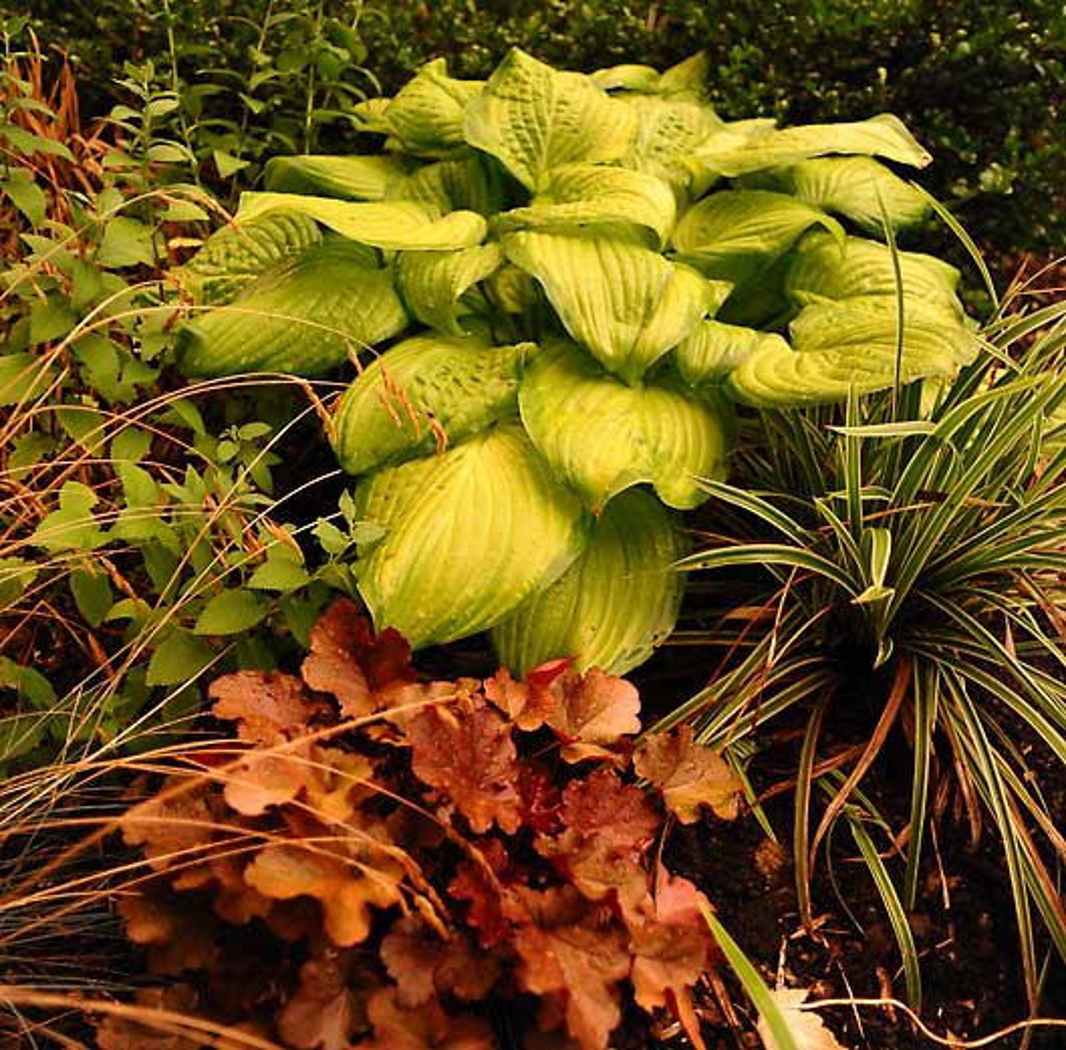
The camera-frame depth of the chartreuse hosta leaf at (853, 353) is 1.54 m.
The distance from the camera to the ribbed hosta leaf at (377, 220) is 1.61 m.
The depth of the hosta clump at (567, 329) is 1.56 m.
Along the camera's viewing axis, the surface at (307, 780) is 1.28 m out.
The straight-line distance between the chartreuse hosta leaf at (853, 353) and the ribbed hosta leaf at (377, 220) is 0.44 m.
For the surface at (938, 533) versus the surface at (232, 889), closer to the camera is the surface at (232, 889).
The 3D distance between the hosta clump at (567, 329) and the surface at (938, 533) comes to 0.36 m.
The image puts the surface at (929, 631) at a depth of 1.56 m.
